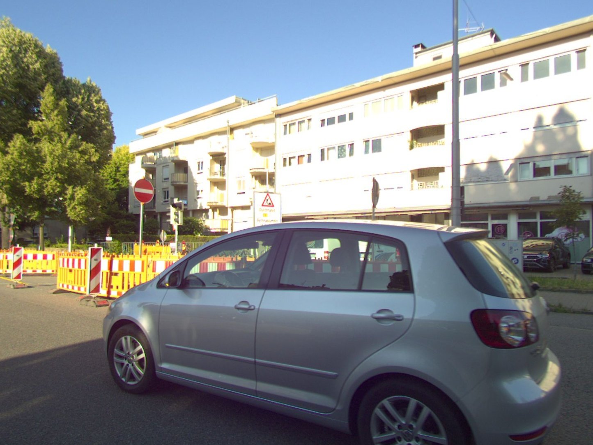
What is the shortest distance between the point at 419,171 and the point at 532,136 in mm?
7448

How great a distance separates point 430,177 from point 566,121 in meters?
8.28

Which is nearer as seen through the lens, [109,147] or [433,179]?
[433,179]

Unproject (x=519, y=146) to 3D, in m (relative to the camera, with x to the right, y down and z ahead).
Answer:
(12.96, -4.30, 24.89)

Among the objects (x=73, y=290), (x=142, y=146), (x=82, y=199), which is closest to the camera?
(x=73, y=290)

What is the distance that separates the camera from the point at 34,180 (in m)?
24.8

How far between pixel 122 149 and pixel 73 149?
106ft

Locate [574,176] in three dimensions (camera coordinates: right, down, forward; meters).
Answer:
(14.98, -2.43, 23.27)

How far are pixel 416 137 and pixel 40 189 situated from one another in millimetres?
25820

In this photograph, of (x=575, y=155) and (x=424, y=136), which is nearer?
(x=575, y=155)

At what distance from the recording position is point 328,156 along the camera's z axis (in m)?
33.9

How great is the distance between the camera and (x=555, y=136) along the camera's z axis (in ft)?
78.1

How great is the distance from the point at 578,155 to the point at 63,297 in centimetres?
2543

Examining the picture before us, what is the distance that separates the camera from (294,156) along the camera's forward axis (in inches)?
1404

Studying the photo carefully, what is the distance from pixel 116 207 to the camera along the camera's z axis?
51391 mm

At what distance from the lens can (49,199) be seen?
25727mm

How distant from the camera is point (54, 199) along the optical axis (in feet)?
90.5

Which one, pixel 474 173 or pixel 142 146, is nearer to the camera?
pixel 474 173

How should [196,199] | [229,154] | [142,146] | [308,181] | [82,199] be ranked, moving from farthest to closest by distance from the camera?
[142,146], [196,199], [229,154], [308,181], [82,199]

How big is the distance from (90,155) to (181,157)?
60.1 feet

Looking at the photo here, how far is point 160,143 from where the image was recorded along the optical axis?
48569 mm

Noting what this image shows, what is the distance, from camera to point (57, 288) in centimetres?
1301

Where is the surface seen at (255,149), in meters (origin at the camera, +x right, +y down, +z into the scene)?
(-3.97, -6.79, 39.25)
